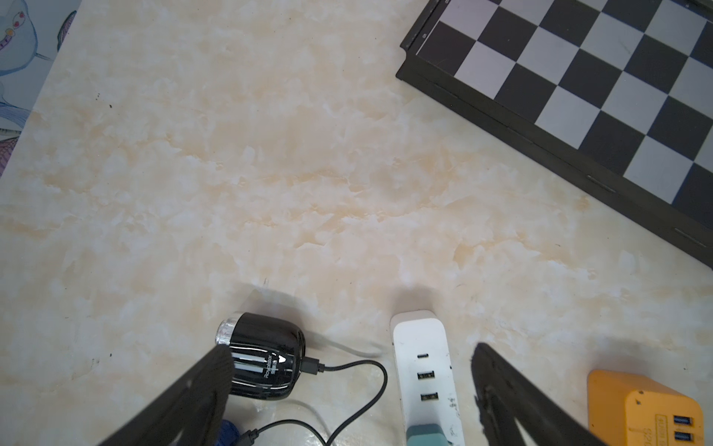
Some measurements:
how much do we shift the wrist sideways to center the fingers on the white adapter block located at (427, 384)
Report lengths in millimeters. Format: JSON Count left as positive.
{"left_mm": -55}

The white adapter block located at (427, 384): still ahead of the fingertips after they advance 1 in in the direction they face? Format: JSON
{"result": true}

